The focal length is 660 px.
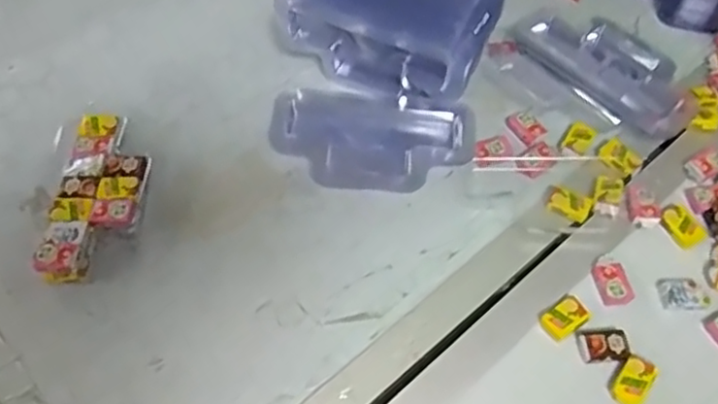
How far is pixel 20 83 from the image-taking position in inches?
20.34

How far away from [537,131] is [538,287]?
0.396 feet

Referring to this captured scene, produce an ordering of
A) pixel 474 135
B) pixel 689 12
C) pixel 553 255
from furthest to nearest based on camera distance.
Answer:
pixel 689 12 → pixel 474 135 → pixel 553 255

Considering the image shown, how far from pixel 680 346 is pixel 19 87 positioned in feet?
1.641

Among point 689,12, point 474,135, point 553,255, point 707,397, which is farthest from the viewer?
point 689,12

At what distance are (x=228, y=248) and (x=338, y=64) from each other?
0.532ft

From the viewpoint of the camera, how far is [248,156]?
0.456m

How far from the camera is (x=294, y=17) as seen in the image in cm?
46.8

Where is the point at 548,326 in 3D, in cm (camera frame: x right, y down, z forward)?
(11.2, 7.4, 38.9)

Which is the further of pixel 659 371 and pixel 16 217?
pixel 16 217

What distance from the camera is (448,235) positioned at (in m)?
0.431

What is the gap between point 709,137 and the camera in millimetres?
467

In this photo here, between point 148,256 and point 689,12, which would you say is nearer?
point 148,256

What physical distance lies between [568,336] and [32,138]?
396mm

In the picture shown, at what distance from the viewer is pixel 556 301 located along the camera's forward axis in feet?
1.316

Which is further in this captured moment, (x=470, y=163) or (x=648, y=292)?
(x=470, y=163)

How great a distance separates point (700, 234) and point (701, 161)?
0.059m

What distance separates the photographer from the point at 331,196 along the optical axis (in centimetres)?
44.6

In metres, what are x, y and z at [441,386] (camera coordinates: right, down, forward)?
(0.047, 0.105, 0.375)

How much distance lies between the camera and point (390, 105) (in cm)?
48.0

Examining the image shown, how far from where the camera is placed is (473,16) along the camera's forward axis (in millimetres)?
469

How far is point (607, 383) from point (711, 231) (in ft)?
0.430

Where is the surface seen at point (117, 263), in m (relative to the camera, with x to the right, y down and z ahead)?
(-0.152, 0.039, 0.417)
